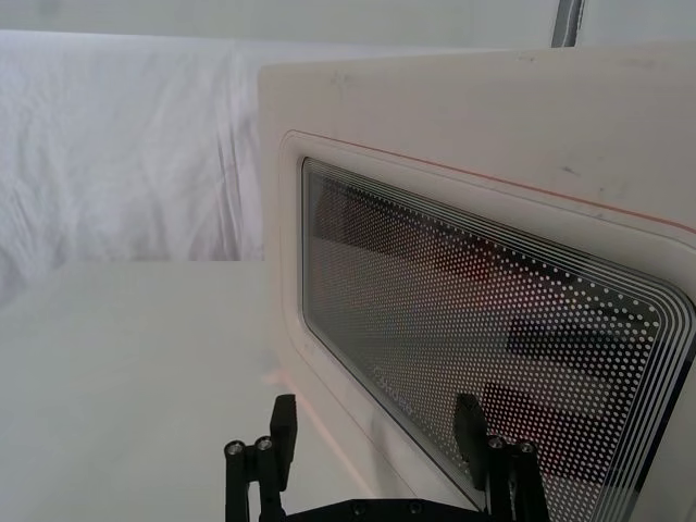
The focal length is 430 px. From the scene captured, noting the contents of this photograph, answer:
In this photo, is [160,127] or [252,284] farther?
[160,127]

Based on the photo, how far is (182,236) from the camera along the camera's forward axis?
69.4cm

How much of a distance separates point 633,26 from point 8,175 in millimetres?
1144

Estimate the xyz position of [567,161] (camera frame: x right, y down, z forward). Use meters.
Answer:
(0.065, -0.030, 0.130)

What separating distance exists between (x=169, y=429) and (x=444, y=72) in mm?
316

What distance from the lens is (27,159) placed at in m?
0.633

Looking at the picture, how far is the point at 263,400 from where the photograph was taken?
1.181 feet

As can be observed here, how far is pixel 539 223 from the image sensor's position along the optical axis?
144 mm

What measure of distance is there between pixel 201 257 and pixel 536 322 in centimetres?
62.7

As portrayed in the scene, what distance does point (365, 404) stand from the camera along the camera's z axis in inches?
10.47

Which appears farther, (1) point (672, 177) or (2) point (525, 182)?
(2) point (525, 182)

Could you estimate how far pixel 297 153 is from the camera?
0.914ft

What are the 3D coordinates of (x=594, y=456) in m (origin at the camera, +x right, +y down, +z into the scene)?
(0.084, 0.067, 0.147)

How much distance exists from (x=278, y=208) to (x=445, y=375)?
17.6cm

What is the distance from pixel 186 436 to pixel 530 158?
30.8cm

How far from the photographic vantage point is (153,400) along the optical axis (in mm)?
360

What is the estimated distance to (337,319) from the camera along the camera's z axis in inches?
11.15

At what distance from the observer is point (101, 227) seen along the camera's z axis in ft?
2.227

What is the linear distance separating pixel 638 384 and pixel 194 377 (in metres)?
0.351

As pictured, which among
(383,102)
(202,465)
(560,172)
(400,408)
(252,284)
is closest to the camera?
(560,172)

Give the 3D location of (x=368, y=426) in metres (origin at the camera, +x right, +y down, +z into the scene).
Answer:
(0.011, 0.103, 0.267)

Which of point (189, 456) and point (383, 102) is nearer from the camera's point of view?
point (383, 102)

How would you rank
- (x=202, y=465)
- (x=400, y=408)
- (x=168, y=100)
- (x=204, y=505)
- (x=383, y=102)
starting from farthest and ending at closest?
(x=168, y=100) → (x=202, y=465) → (x=204, y=505) → (x=400, y=408) → (x=383, y=102)
